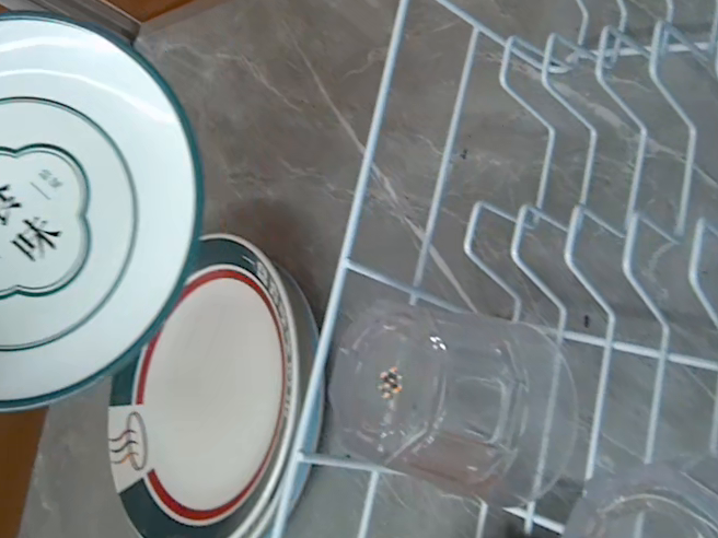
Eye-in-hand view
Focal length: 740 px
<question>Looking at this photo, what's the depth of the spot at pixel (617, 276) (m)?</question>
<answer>Estimated at 0.388 m.</answer>
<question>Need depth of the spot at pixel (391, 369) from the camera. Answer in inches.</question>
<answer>It's roughly 13.0 in from the lens.</answer>
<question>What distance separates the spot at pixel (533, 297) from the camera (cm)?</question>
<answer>Maybe 41.8 cm.</answer>
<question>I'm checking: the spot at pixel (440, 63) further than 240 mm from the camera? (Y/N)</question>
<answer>Y</answer>
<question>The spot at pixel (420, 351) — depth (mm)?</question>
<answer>Around 321 mm.</answer>
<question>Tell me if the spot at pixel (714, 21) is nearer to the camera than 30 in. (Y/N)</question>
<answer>Y</answer>
